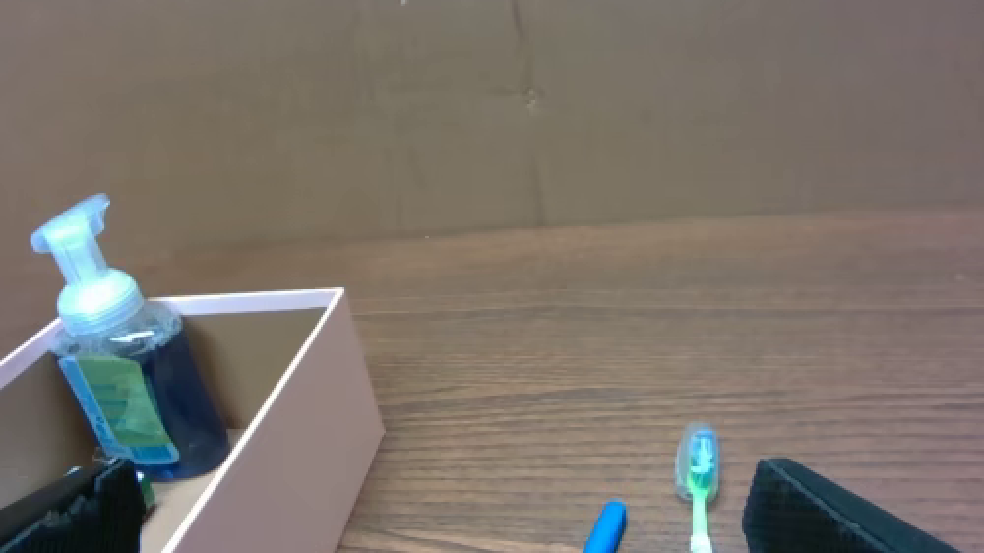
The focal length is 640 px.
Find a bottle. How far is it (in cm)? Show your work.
Position in the image: (123, 351)
Edges: (55, 220), (190, 476)
Span in the image = sqrt((190 - 55)**2 + (476 - 220)**2) = 289 px
Physical span ~ 16.9 cm
Distance from the camera = focal length * physical span / span in the image = 640 * 16.9 / 289 = 37.4 cm
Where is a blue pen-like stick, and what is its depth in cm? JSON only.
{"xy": [601, 548], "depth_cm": 28.3}
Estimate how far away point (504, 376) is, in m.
0.428
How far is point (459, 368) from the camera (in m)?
0.445
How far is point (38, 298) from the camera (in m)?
0.710
